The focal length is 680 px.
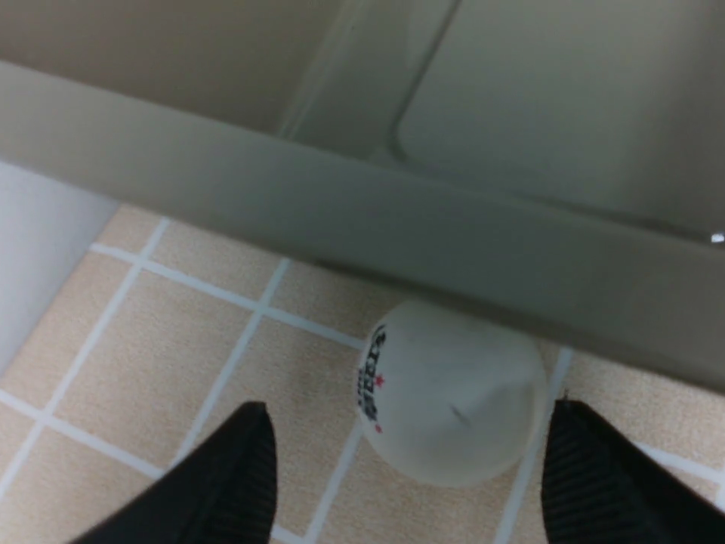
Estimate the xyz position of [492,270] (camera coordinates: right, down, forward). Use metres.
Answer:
(0.015, 0.000, 0.078)

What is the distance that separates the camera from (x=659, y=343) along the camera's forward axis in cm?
7.0

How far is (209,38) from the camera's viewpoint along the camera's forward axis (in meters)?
0.180

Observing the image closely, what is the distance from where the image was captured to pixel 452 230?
0.268 ft

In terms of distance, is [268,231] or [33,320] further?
[33,320]

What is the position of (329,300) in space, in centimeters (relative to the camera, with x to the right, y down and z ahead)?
(-0.9, 0.8, 18.7)

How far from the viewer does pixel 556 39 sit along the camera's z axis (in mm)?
204

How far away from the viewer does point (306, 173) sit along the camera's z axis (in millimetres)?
91

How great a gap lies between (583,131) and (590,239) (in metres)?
0.121

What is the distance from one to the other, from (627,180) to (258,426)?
0.398 feet

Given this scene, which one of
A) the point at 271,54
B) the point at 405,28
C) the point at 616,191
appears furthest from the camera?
the point at 405,28

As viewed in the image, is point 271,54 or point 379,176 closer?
point 379,176

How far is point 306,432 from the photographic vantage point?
0.562 ft

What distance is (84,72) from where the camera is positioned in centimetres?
15.2

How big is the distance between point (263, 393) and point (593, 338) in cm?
12.0

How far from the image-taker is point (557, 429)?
4.06 inches

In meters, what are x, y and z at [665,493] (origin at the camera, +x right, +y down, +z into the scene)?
(0.037, 0.027, 0.082)

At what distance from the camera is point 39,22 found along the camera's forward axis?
14.1 cm

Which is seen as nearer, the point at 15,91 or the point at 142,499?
the point at 142,499

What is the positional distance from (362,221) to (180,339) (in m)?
0.121

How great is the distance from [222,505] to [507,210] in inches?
2.02

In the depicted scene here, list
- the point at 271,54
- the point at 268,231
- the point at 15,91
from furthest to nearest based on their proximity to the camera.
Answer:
1. the point at 271,54
2. the point at 15,91
3. the point at 268,231

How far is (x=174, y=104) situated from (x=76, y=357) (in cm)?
7.9
